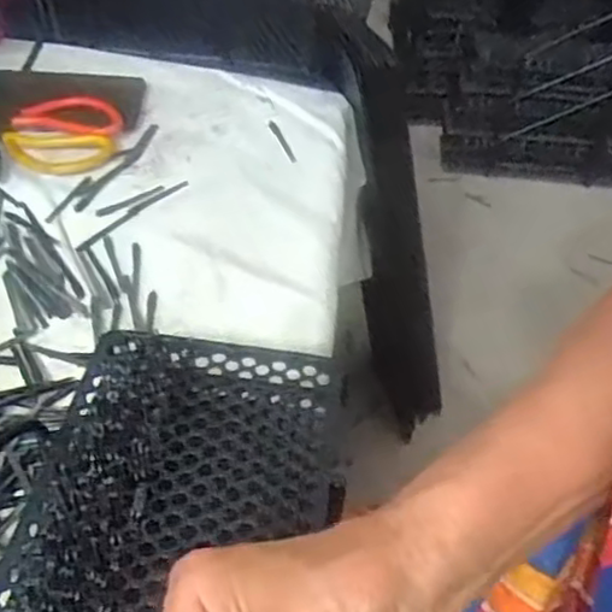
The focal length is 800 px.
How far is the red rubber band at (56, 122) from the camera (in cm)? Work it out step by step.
Edge pixels: (13, 116), (123, 120)
Actual span ≈ 10.6 cm
Apparent span = sqrt((123 - 13)^2 + (120 - 116)^2) = 110 px
Distance = focal length * actual span / apparent span = 800 * 10.6 / 110 = 77.1 cm
